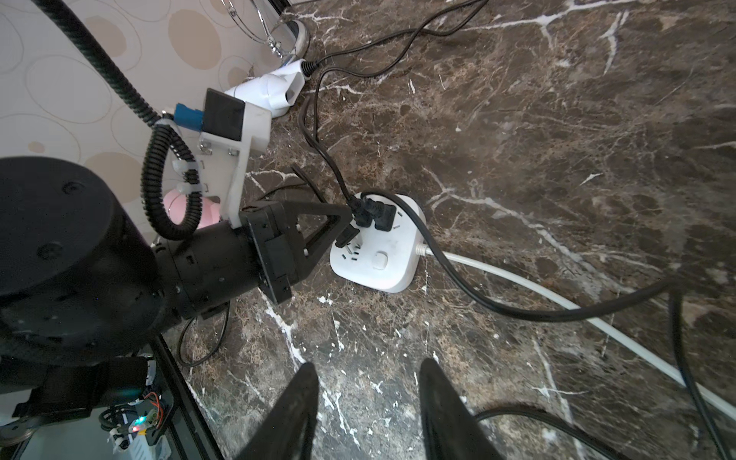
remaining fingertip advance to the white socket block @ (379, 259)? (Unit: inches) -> 6.4 in
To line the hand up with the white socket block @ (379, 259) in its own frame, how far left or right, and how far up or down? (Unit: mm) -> Right 11 mm; down 57 mm
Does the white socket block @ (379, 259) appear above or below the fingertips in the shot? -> Above
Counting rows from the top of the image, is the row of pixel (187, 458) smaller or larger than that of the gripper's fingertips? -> Larger
